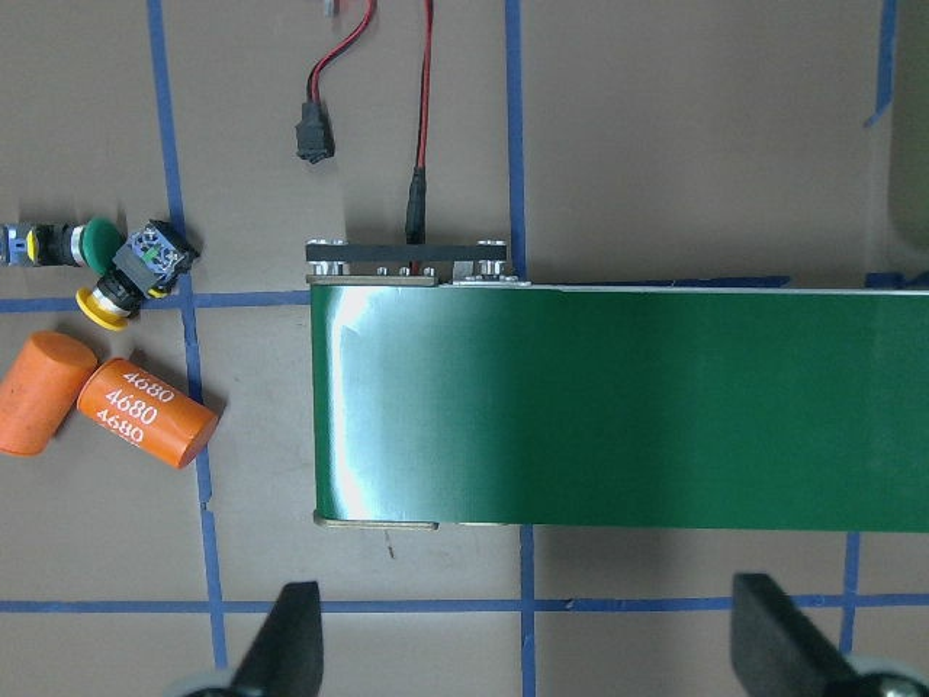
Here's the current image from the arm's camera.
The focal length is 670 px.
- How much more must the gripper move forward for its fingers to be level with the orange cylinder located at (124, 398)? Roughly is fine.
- 30 centimetres forward.
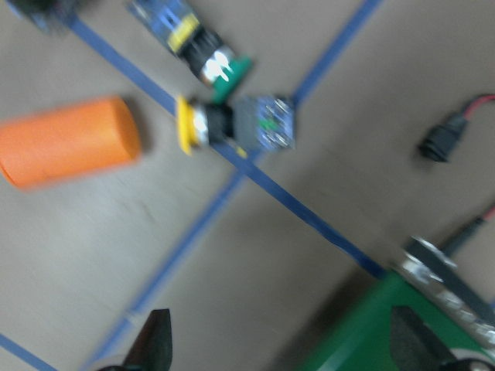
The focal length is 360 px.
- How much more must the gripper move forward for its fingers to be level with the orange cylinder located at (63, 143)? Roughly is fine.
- 7 centimetres forward.
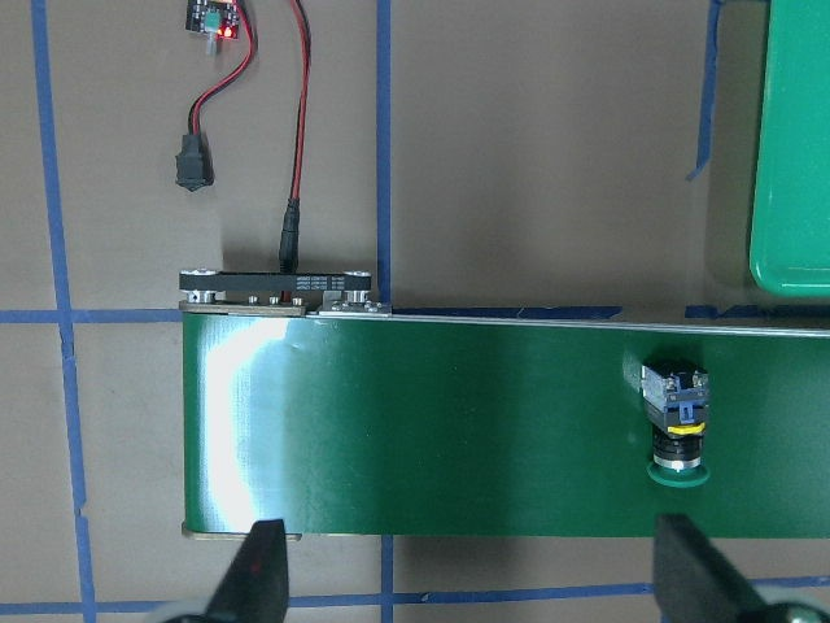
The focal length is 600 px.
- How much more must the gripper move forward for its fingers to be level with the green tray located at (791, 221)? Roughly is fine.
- 32 centimetres forward.
